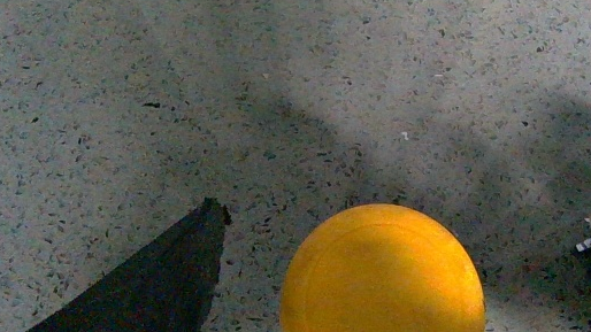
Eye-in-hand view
side shift to align with the button at (382,295): 6 mm left
